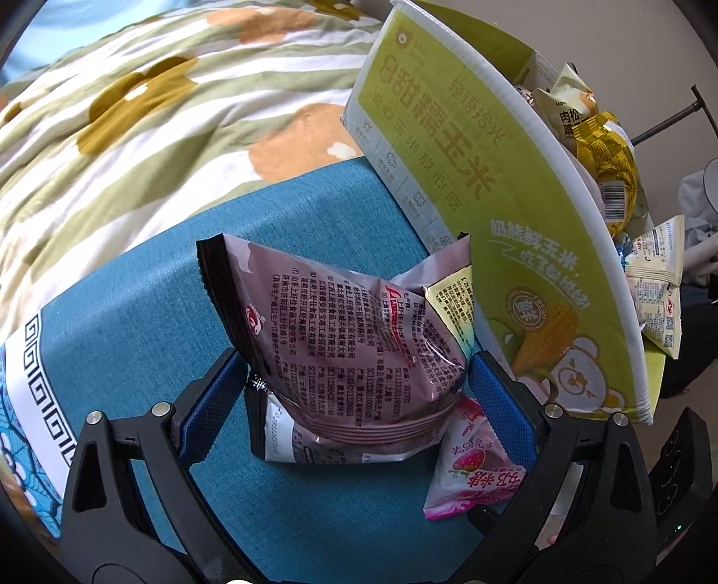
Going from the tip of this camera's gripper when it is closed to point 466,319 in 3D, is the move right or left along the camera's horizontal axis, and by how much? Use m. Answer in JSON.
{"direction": "right", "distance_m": 0.045}

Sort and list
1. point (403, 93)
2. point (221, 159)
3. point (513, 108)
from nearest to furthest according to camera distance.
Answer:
point (513, 108) < point (403, 93) < point (221, 159)

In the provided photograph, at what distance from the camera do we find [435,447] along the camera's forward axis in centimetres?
15.6

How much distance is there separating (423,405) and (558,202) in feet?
0.340

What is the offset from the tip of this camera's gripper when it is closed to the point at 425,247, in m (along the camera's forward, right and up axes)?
(0.066, 0.050, 0.056)

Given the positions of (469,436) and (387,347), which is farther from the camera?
(469,436)

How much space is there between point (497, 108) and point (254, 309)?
5.17 inches

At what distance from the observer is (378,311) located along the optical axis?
96 mm

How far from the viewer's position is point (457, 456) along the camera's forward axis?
130 mm

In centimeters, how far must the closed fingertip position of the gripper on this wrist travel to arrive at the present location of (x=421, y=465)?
10.4

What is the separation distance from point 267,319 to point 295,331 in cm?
1.0

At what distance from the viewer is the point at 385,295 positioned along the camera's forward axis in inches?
3.84

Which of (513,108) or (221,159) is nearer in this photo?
(513,108)

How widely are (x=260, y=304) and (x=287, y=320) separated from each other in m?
0.010

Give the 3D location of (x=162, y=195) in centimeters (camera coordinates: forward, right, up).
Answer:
(30.2, -27.3, 11.3)

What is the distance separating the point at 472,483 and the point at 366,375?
0.387 ft

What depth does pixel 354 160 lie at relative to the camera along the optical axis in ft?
0.736

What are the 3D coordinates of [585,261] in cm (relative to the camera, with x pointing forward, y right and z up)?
(9.3, 10.3, 0.7)

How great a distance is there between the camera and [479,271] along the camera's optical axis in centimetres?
15.9

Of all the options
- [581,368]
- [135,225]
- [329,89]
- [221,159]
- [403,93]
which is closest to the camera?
[581,368]

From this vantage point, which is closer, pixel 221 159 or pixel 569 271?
pixel 569 271

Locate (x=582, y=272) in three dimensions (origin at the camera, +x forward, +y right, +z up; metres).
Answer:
(0.096, 0.104, 0.002)

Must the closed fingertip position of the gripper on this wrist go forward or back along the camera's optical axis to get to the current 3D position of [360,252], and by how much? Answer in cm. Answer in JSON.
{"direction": "forward", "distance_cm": 5.3}

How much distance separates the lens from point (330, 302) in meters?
0.091

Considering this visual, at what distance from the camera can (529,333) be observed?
14.2 centimetres

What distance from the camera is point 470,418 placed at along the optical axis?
13.2 cm

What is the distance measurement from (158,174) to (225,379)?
0.363 metres
